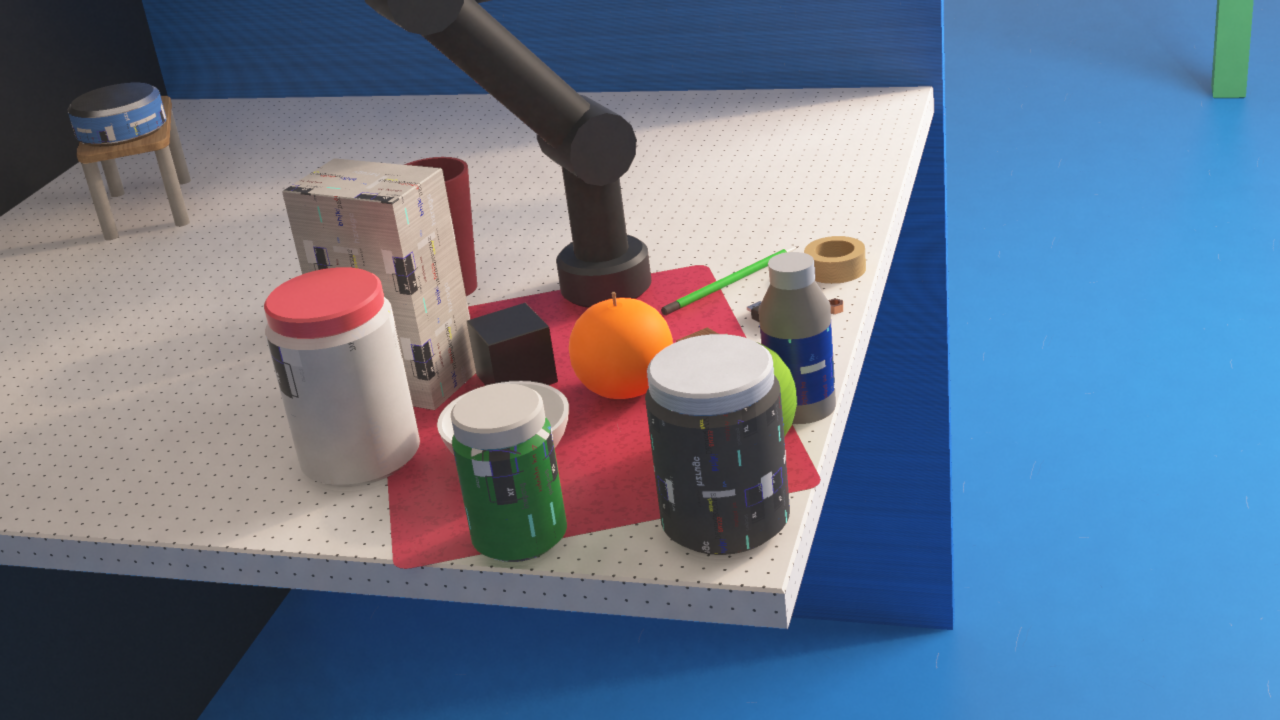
more distant of the box at (398, 249) / the spot at pixel (699, 538): the box at (398, 249)
the cube at (512, 347) or the spot at pixel (1052, 707) nearer camera: the cube at (512, 347)
camera range to the jar at (341, 376): 1.002 m
the spot at pixel (119, 178) depth beyond the spot at pixel (314, 193): 0.502 m
the spot at pixel (817, 290) depth: 1.025 m
